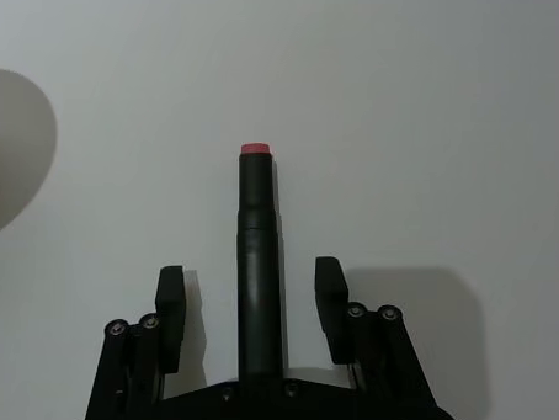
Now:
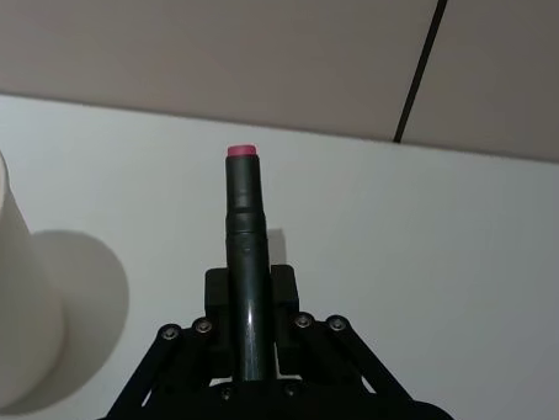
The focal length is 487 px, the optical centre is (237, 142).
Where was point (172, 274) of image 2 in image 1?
[104, 102]
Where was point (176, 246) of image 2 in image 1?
[107, 74]
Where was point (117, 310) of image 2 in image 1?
[44, 145]
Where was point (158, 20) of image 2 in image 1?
out of view
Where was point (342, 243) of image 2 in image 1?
[297, 55]
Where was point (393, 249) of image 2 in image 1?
[355, 57]
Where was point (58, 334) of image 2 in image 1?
out of view
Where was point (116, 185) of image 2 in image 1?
[36, 14]
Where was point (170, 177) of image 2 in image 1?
[98, 1]
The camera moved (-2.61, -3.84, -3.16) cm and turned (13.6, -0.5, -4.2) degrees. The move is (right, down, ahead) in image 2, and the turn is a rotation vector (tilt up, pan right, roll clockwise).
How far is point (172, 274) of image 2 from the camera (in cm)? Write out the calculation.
Match in image 1: (104, 102)
Lens distortion: small
With the camera's turn undone = (104, 102) rotated by (-13.6, 0.5, 4.2) degrees = (107, 209)
Shift in x = 107 - 172 = -65 px
Pixels from centre = 107 - 237 = -130 px
Depth = (focal length * move right - pixels from centre * move ahead) / shift = (487 * (-2.61) - (-130) * (-3.16)) / (-65) = (-1271.07 - 410.8) / (-65) = -1681.87 / (-65) = 25.9 cm
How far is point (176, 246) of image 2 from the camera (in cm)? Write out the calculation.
Match in image 1: (107, 74)
Lens distortion: small
With the camera's turn undone = (107, 74) rotated by (-13.6, 0.5, 4.2) degrees = (113, 181)
Shift in y = 181 - 246 = -65 px
Pixels from centre = 181 - 142 = 39 px
Depth = (focal length * move down - pixels from centre * move ahead) / shift = (487 * (-3.84) - 39 * (-3.16)) / (-65) = (-1870.08 - (-123.24)) / (-65) = -1746.84 / (-65) = 26.9 cm
